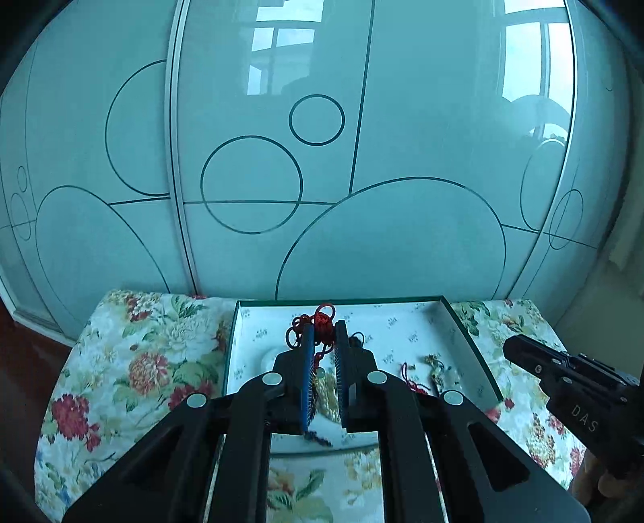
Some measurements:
- distant one of the surface at <332, 75>, the surface at <118, 249>: The surface at <118, 249>
- distance from camera to the surface at <411, 119>: 28 centimeters
- viewer distance to the surface at <347, 101>: 26 centimeters
